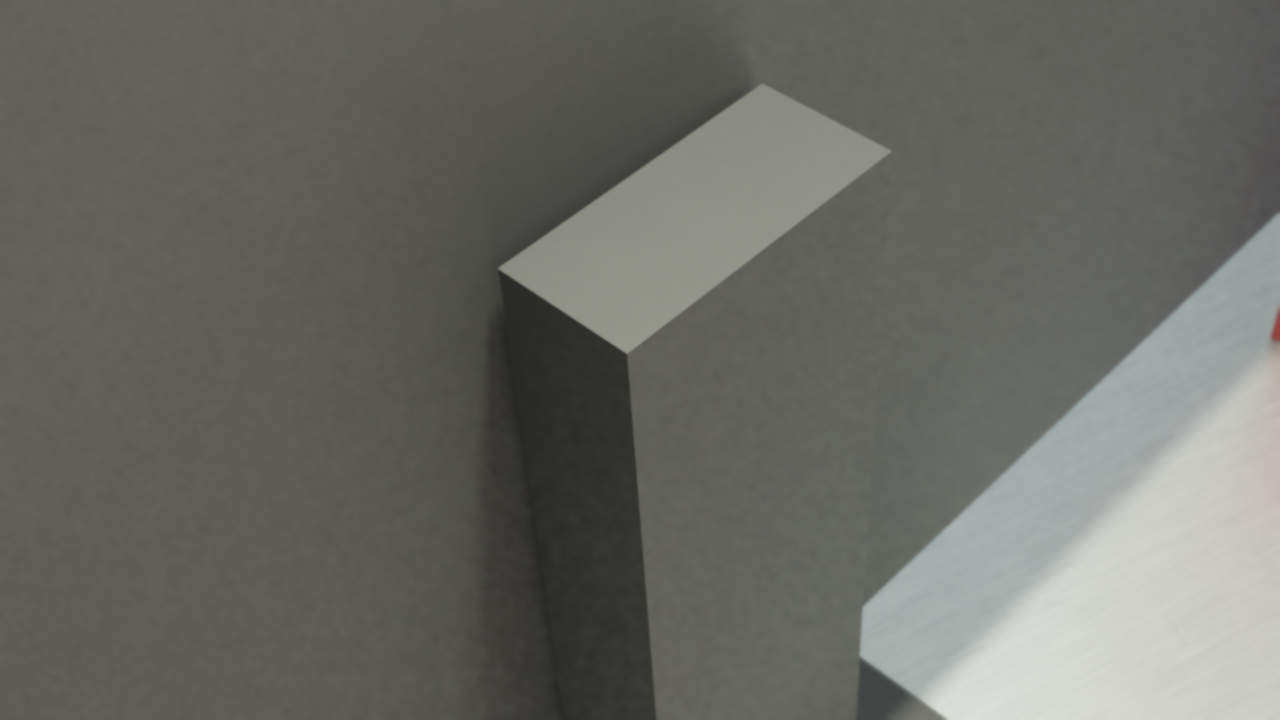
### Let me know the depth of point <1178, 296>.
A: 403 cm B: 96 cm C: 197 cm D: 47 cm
D: 47 cm

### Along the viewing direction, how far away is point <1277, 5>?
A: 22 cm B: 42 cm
B: 42 cm

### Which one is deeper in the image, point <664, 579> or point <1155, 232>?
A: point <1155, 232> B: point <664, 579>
A: point <1155, 232>

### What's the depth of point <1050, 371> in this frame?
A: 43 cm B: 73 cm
A: 43 cm

